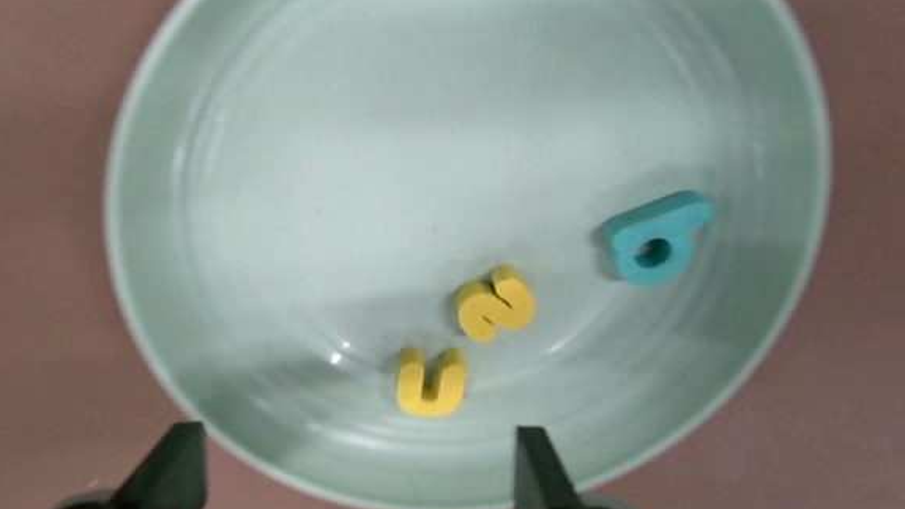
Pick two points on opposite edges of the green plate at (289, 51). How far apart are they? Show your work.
Physical size ~ 19.0 cm
Opposite edges: (111, 277), (820, 90)
Size in pixels = sqrt((820 - 111)**2 + (277 - 90)**2) = 733 px
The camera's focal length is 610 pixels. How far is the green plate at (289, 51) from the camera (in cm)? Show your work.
Depth = focal length * physical size / size in pixels = 610 * 19.0 / 733 = 15.8 cm
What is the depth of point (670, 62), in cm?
17.1
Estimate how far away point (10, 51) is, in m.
0.164
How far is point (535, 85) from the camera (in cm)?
17.3
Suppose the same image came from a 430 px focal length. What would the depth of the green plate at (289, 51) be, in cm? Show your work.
Depth = focal length * physical size / size in pixels = 430 * 19.0 / 733 = 11.1 cm
